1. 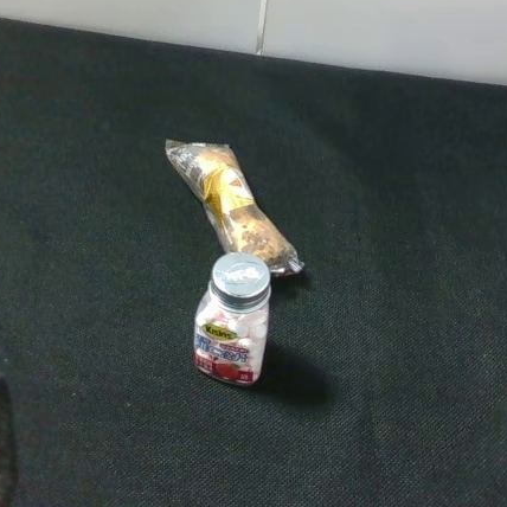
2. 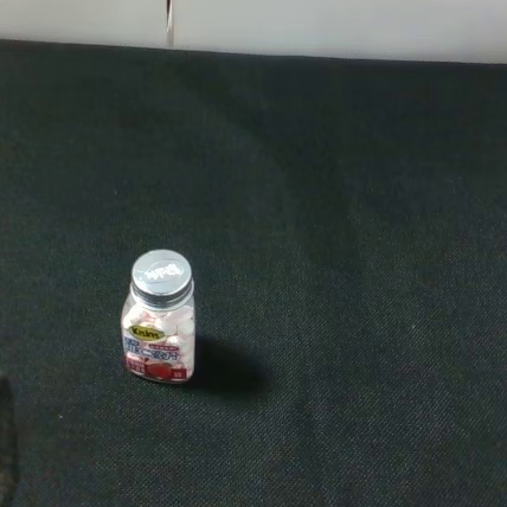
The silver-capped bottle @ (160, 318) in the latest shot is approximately 3.9 cm in width.
